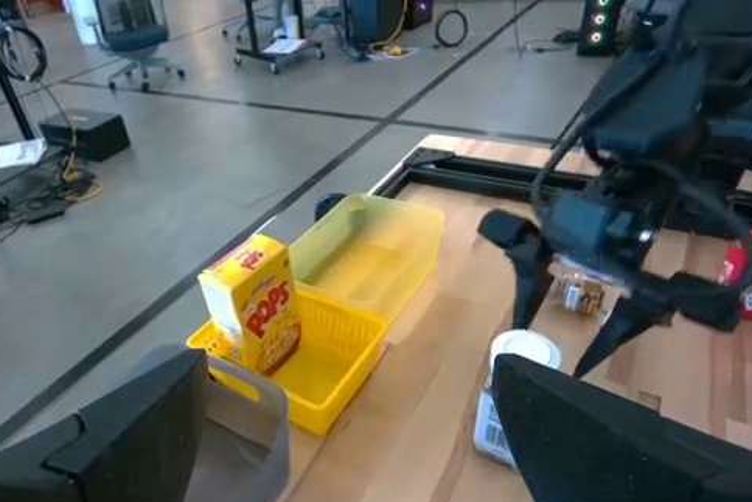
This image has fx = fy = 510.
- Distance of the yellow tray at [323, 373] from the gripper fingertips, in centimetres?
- The yellow tray at [323, 373] is 37.9 centimetres away.
